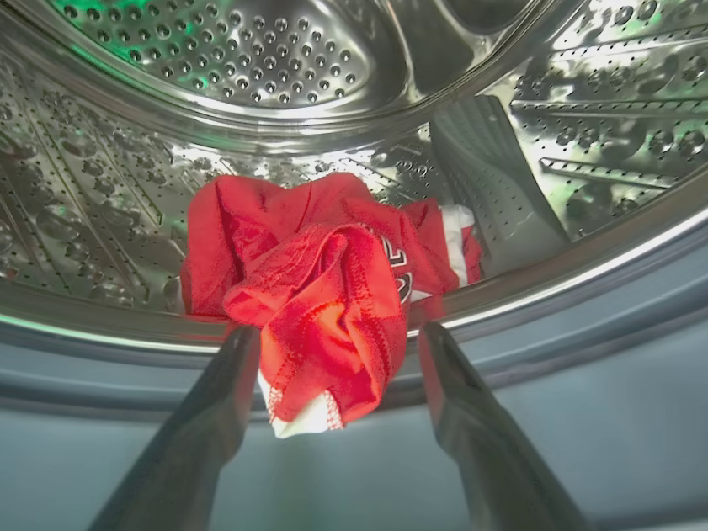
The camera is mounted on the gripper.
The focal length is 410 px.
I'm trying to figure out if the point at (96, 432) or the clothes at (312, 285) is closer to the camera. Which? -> clothes at (312, 285)
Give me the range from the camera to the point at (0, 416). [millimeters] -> 150
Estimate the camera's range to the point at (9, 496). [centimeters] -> 13.4
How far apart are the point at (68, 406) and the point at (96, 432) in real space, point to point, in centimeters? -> 1.7
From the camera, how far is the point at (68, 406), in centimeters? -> 16.3
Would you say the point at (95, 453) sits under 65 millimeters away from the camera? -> nope
